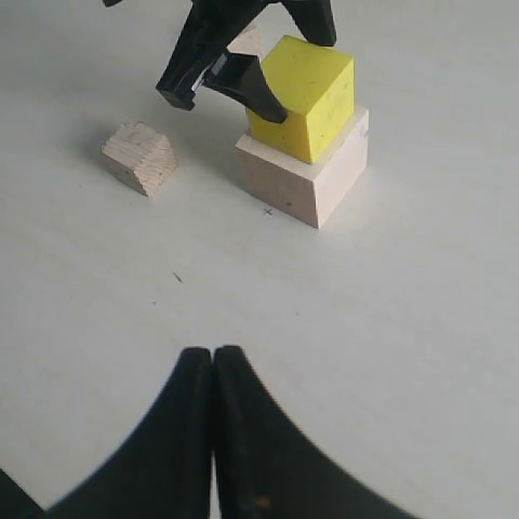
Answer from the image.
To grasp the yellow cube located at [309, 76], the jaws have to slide right.
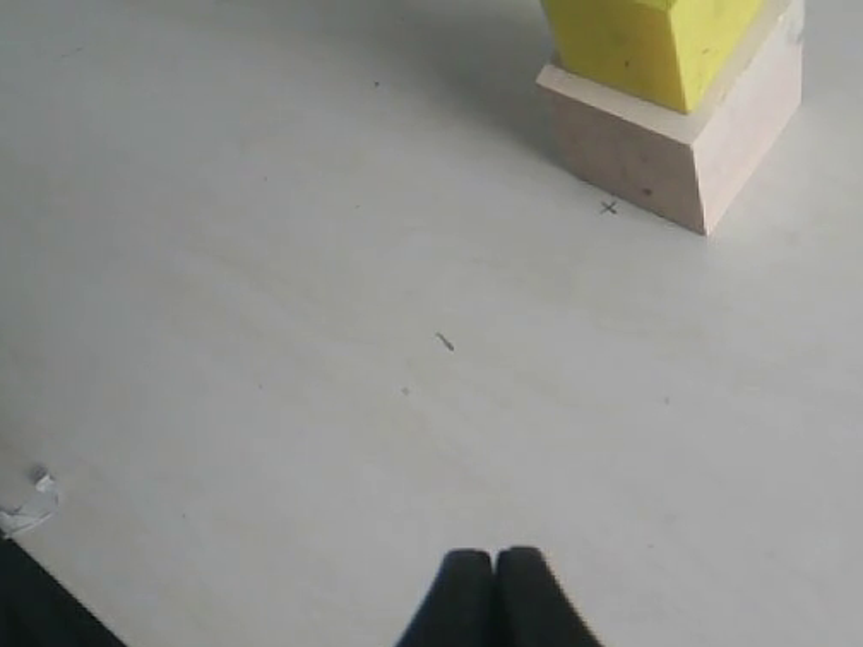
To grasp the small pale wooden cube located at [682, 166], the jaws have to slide right.
